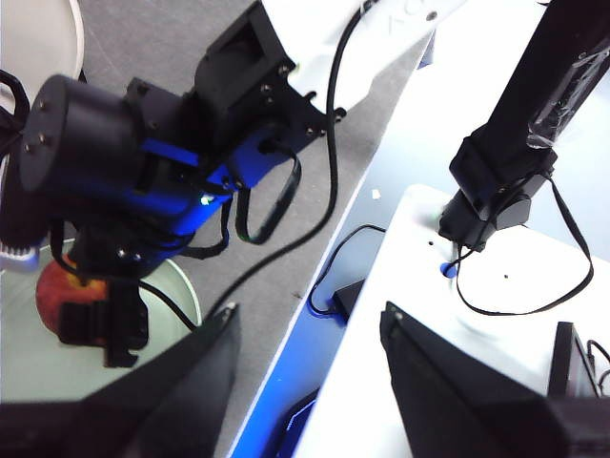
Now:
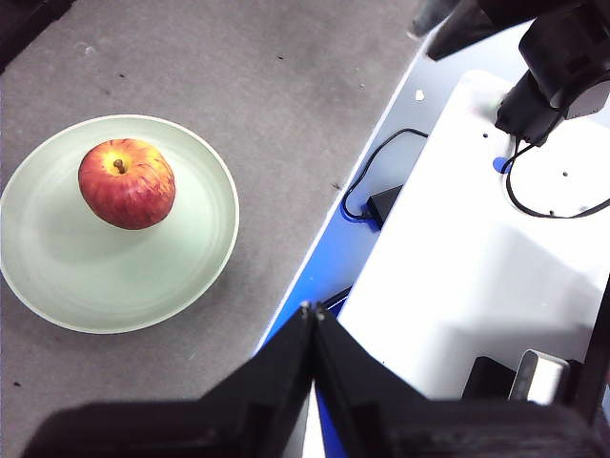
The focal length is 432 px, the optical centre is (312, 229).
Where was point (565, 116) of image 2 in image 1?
[495, 227]
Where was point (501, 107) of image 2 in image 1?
[442, 217]
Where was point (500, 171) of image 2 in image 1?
[446, 275]
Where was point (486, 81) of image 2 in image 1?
[427, 194]
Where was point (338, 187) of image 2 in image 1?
[299, 296]
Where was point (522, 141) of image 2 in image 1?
[464, 247]
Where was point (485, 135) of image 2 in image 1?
[431, 243]
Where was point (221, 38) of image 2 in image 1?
hidden
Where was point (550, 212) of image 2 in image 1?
[496, 312]
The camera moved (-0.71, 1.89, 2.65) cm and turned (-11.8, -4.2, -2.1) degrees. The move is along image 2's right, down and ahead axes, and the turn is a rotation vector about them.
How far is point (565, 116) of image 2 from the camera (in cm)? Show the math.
In image 1: (495, 227)
Lens distortion: small
Without the rotation = (495, 227) rotated by (11.8, 4.2, 2.1) degrees = (540, 143)
Parallax in y = 143 - 116 = 27 px
Pixels from centre = 143 - 229 = -86 px
Depth = (focal length × move down - pixels from centre × move ahead) / parallax = (432 × 1.89 - (-86) × 2.65) / 27 = (816.48 - (-227.9)) / 27 = 1044.38 / 27 = 38.7 cm
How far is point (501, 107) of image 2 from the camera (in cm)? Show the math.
In image 1: (442, 217)
Lens distortion: small
Without the rotation = (442, 217) rotated by (11.8, 4.2, 2.1) degrees = (484, 130)
Parallax in y = 130 - 107 = 23 px
Pixels from centre = 130 - 229 = -99 px
Depth = (focal length × move down - pixels from centre × move ahead) / parallax = (432 × 1.89 - (-99) × 2.65) / 23 = (816.48 - (-262.35)) / 23 = 1078.83 / 23 = 46.9 cm
